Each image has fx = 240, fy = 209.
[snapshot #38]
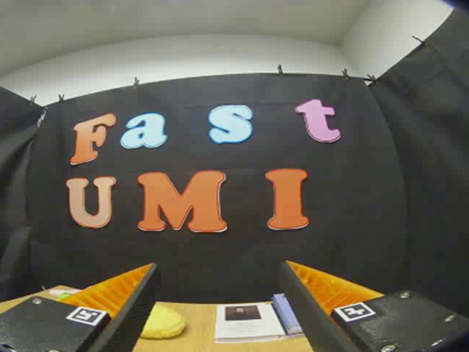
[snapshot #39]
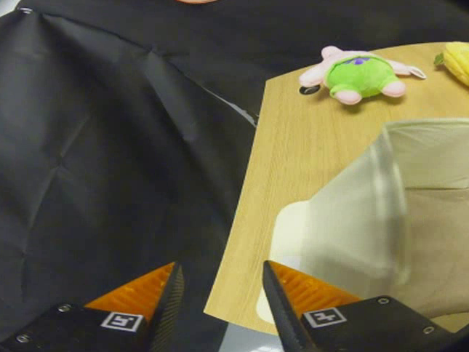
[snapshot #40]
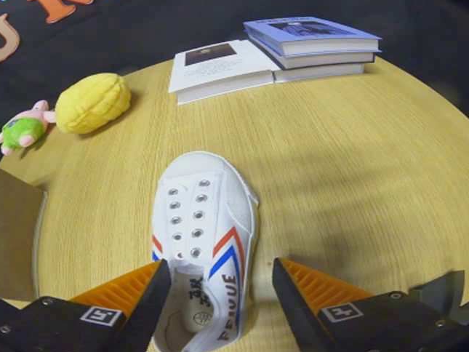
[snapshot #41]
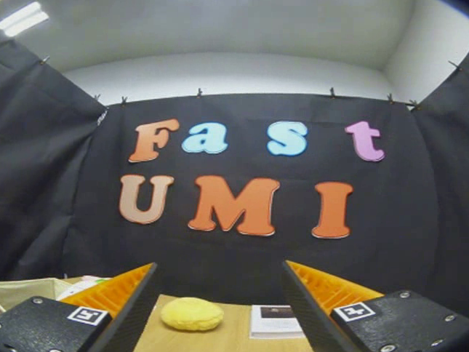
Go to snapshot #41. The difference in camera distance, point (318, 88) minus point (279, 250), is 433 millimeters.
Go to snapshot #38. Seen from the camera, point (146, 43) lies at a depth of 1132 millimeters.
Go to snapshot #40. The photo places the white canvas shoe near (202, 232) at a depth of 168 millimeters.
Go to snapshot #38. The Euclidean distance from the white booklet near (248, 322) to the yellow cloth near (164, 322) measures 259 millimeters.
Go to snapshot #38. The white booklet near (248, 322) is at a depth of 602 millimeters.
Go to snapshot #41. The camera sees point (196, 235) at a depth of 896 millimeters.
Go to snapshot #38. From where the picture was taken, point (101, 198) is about 835 millimeters away.
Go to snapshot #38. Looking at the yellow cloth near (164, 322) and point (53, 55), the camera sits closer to the yellow cloth near (164, 322).
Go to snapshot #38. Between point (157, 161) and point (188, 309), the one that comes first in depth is point (188, 309).
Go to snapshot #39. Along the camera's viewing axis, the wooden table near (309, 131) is 448 millimeters out.
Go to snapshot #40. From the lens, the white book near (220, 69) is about 351 millimeters away.
